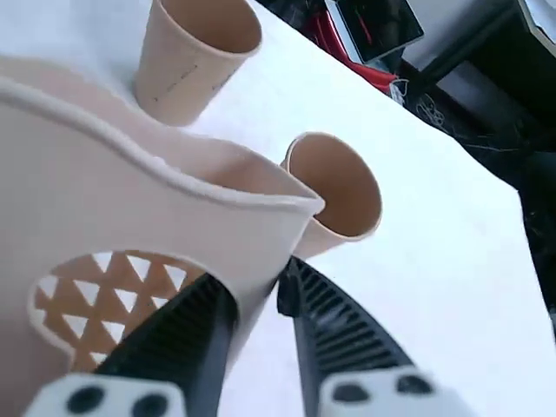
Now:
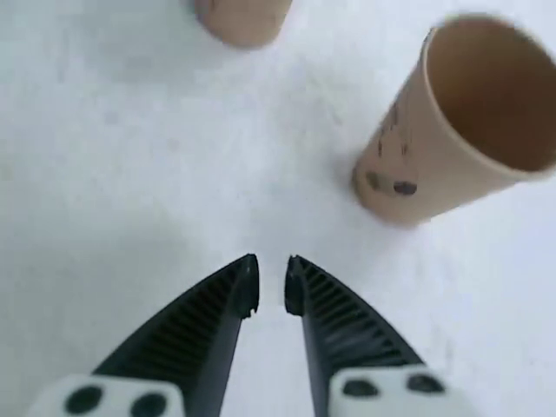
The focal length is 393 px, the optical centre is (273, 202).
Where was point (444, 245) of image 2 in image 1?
hidden
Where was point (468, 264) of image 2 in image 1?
hidden
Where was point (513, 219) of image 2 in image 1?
[344, 270]
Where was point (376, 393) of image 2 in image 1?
on the gripper
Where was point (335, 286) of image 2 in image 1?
on the gripper
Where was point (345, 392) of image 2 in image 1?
on the gripper
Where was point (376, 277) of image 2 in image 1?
hidden
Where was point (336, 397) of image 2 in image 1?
on the gripper
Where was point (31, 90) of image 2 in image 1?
out of view
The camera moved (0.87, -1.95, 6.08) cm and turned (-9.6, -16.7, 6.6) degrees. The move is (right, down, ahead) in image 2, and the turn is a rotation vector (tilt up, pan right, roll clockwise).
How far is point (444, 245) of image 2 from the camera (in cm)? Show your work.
Same point in image 1: hidden, so can't triangulate
Depth ≈ 22.7 cm
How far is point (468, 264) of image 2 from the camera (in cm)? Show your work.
Same point in image 1: hidden, so can't triangulate
Depth ≈ 22.6 cm
